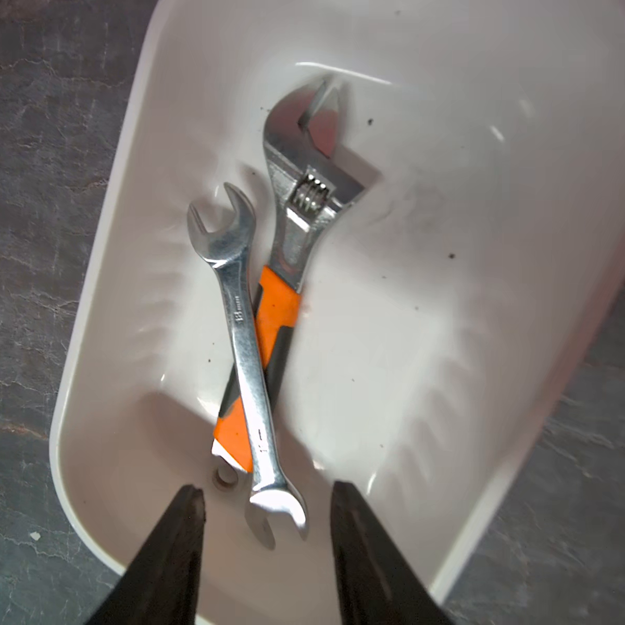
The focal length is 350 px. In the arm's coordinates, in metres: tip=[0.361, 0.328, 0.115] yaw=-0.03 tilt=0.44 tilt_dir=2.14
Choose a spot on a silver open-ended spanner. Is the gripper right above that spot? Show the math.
Silver open-ended spanner: at (225, 246)
Going straight down, the gripper lands at: (310, 390)
Gap right in the picture ≈ -0.042 m
Gap up in the picture ≈ 0.071 m
Picture right, in the arm's axes = (cos(yaw), sin(yaw)) = (cos(-0.03), sin(-0.03)) = (1.000, -0.030)
Picture up, in the arm's axes = (-sin(yaw), cos(yaw)) = (0.030, 1.000)
Move = gap right × picture right + gap up × picture up = -0.042 × (1.000, -0.030) + 0.071 × (0.030, 1.000) = (-0.040, 0.072) m
Target = tip + move = (0.361, 0.328) + (-0.040, 0.072) = (0.321, 0.400) m
Distance to move = √((-0.040)² + 0.072²) = 0.082 m
Lined up (within 0.02 m)? 0.082 ≥ 0.02, so no
